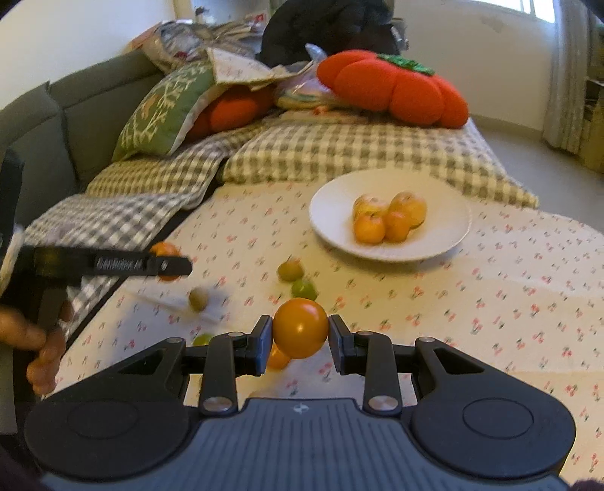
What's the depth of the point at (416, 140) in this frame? 0.449 m
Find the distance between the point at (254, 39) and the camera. 1.108 m
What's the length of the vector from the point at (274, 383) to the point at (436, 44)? 2.422 m
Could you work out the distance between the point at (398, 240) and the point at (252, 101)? 0.564 m
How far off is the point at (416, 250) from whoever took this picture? 0.297 m
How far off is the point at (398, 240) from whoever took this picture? 0.328 m
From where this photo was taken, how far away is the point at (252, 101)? 0.654 m
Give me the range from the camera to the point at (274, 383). 0.239 m
